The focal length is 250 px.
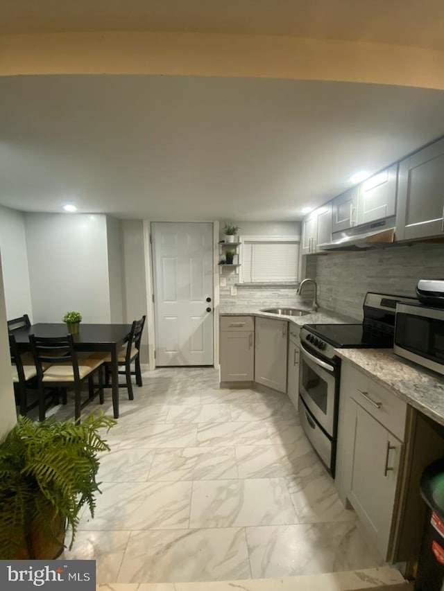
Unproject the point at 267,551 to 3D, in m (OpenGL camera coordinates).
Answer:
(0.23, -1.27, -1.23)

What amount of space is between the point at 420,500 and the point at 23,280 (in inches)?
149

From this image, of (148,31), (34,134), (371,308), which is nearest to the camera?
(148,31)

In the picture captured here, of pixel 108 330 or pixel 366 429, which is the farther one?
pixel 108 330

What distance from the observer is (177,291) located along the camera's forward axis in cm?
344

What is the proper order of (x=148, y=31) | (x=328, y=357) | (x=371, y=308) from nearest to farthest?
(x=148, y=31) < (x=328, y=357) < (x=371, y=308)

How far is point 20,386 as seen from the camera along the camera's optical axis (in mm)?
2156

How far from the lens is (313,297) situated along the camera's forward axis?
329 centimetres

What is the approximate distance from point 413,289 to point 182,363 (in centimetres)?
281

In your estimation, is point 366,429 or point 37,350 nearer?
point 366,429

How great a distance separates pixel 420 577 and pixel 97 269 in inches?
133

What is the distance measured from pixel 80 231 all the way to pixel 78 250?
222mm

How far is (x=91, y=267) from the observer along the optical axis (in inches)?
117

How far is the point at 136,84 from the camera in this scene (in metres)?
0.86

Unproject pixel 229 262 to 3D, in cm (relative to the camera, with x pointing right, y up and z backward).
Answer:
(10, 43, -323)

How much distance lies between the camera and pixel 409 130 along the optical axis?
44.8 inches

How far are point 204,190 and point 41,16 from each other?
1.32 meters

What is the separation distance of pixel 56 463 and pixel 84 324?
2.16 meters

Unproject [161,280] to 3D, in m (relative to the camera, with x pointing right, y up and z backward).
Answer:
(-0.84, 0.21, -3.41)

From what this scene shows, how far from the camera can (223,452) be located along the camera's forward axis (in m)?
1.91

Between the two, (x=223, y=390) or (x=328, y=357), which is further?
(x=223, y=390)

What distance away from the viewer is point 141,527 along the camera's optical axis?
1.34m

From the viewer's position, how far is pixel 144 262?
10.9 feet
